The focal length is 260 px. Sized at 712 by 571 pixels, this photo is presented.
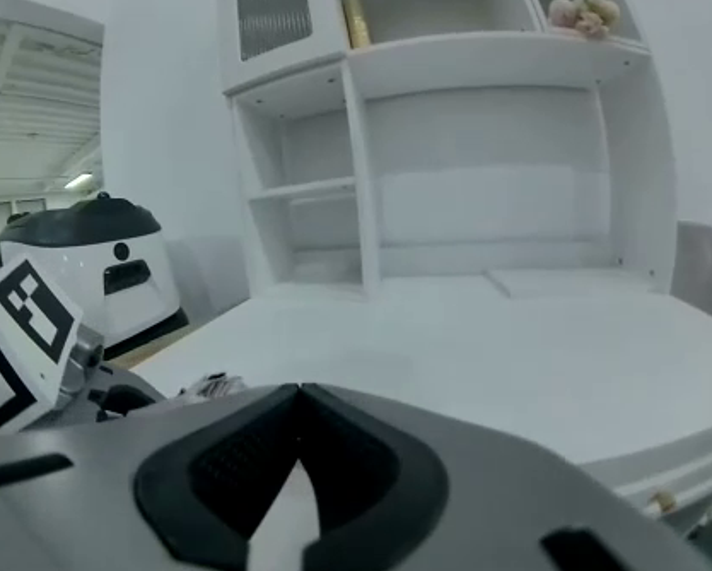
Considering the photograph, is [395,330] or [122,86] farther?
[122,86]

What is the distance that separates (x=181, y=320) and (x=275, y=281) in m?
0.45

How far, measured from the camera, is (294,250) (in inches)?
31.04

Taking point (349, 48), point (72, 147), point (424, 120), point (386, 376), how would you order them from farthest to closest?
point (72, 147) > point (424, 120) > point (349, 48) > point (386, 376)

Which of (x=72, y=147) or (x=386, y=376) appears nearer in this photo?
(x=386, y=376)

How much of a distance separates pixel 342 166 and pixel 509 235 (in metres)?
0.50

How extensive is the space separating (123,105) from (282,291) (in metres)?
1.31

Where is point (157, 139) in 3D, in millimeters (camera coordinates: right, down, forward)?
(-828, -627, 790)

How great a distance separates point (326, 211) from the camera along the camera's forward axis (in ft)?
2.41

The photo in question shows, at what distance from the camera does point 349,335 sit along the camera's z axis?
0.41 m

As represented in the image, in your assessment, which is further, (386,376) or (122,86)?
(122,86)

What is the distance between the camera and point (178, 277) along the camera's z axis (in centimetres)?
97.2

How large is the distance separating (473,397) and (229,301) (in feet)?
3.00

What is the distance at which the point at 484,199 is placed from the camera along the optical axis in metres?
0.66

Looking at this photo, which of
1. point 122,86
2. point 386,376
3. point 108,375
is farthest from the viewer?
point 122,86

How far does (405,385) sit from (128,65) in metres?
1.71

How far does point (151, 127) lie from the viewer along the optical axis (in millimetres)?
778

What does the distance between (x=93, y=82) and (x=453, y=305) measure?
3.25m

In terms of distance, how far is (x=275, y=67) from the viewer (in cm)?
41.1

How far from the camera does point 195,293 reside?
0.97 metres

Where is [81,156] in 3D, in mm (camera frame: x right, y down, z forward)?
(-4240, -1992, 2311)

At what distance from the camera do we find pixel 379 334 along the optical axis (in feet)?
1.37

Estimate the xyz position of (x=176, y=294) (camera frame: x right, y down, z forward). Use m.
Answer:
(-0.632, 0.046, 0.780)
